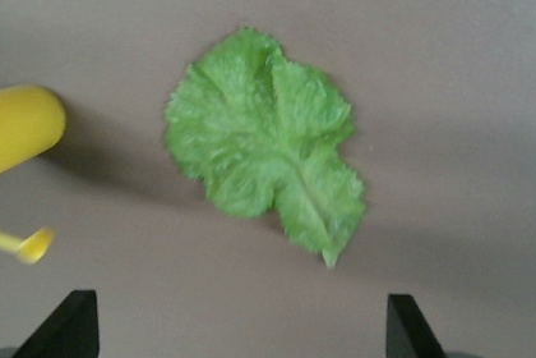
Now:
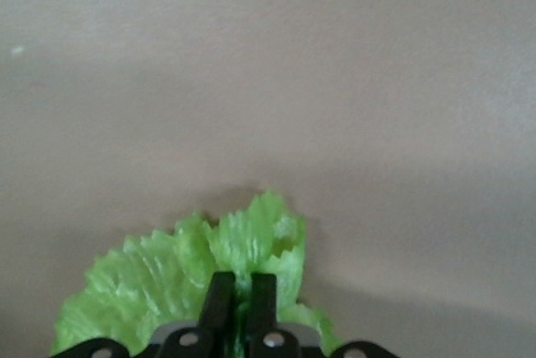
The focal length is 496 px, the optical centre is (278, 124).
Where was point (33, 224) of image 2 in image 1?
[149, 70]
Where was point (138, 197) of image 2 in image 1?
[206, 51]
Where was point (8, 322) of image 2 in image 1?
[139, 126]
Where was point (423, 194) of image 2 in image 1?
[362, 41]
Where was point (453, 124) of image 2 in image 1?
[377, 0]
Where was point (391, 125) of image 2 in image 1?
[342, 3]
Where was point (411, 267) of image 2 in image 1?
[357, 82]
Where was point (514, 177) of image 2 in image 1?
[412, 28]
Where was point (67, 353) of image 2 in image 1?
on the gripper
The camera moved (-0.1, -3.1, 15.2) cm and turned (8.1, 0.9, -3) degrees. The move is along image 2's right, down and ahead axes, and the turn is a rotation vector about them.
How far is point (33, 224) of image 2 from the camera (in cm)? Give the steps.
Same point in image 1: (149, 70)
Lens distortion: small
Corrected for the turn = (149, 70) rotated by (-8.1, -0.9, 3) degrees = (143, 133)
Disparity in x = 143 - 33 = 110 px
Pixels from centre = 143 - 278 = -135 px
Depth = (focal length · move right - pixels from centre · move ahead) / disparity = (496 · (-0.1) - (-135) · 15.2) / 110 = (-49.6 - (-2052)) / 110 = 2002.4 / 110 = 18.2 cm
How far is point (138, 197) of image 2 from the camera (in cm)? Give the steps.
Same point in image 1: (206, 51)
Lens distortion: small
Corrected for the turn = (206, 51) rotated by (-8.1, -0.9, 3) degrees = (201, 118)
Disparity in y = 118 - 197 = -79 px
Pixels from centre = 118 - 124 = -6 px
Depth = (focal length · move down - pixels from centre · move ahead) / disparity = (496 · (-3.1) - (-6) · 15.2) / (-79) = (-1537.6 - (-91.2)) / (-79) = -1446.4 / (-79) = 18.3 cm
